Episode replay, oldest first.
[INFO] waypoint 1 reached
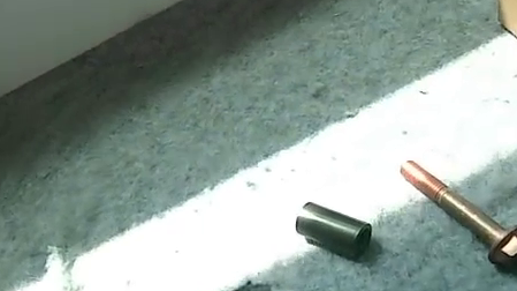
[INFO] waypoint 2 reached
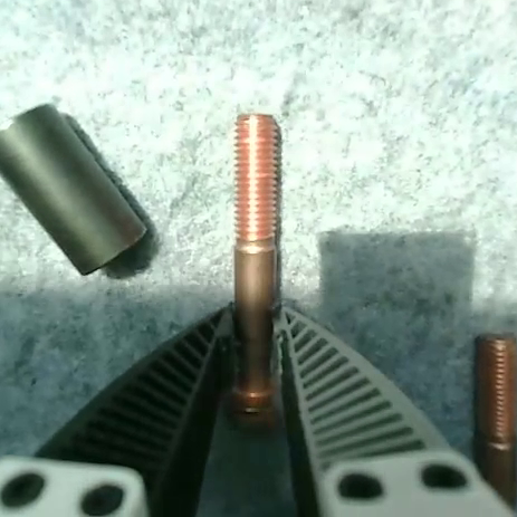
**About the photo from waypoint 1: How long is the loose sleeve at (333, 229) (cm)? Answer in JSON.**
{"estimate_cm": 3.8}

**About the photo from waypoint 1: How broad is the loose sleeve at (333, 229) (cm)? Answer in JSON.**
{"estimate_cm": 1.8}

